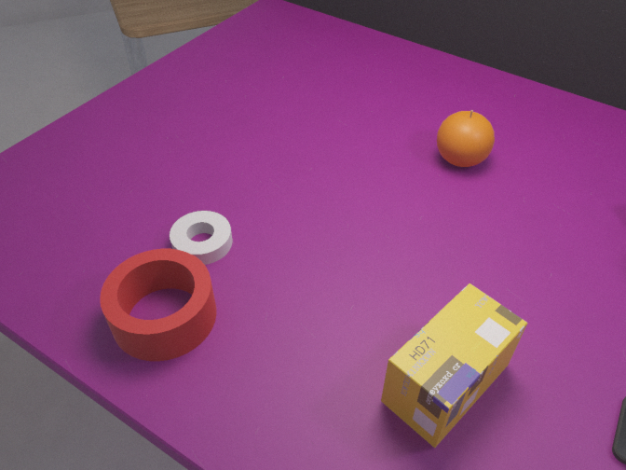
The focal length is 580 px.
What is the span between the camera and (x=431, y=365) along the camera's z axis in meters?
0.49

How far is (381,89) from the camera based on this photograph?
0.93 m

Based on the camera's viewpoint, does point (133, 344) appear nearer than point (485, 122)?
Yes

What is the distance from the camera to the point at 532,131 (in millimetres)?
850

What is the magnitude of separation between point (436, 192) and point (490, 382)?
283 millimetres

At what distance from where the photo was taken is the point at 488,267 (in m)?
0.67

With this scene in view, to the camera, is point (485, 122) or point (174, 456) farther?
point (485, 122)

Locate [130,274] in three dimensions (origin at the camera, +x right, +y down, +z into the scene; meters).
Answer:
(-0.188, 0.041, 0.603)

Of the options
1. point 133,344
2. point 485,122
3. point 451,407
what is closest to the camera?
point 451,407

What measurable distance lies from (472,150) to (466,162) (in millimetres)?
21

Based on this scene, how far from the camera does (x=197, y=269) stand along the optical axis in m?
0.60

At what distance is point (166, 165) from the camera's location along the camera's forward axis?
791 mm

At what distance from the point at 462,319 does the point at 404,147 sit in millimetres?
357

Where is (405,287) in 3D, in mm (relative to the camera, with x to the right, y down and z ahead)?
(104, 59, 647)

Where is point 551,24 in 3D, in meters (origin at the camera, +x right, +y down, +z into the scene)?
(0.364, -0.321, 0.874)

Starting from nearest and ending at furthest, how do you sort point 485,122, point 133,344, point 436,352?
point 436,352
point 133,344
point 485,122

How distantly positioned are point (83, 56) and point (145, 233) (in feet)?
5.93

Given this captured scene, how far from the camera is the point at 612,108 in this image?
891 mm

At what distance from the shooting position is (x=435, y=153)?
81.2 centimetres

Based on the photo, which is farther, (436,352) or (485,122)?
(485,122)

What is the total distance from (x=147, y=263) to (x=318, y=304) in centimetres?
18.5

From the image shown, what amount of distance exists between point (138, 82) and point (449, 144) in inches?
19.97

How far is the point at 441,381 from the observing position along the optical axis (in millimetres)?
482
